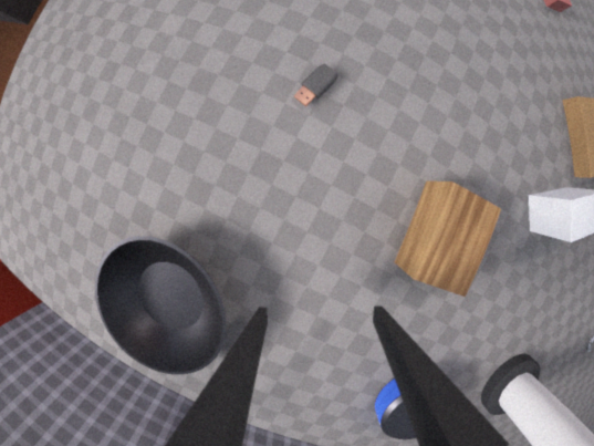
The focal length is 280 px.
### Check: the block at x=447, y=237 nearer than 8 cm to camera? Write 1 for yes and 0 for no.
0

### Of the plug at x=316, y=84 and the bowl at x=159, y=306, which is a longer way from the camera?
bowl

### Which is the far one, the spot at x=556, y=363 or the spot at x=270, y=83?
spot at x=556, y=363

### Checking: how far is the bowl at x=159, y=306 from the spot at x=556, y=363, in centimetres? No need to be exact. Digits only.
53

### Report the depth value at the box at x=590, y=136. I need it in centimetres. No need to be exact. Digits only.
18

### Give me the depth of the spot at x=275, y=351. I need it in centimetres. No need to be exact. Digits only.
24

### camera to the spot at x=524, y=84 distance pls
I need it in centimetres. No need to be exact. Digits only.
20

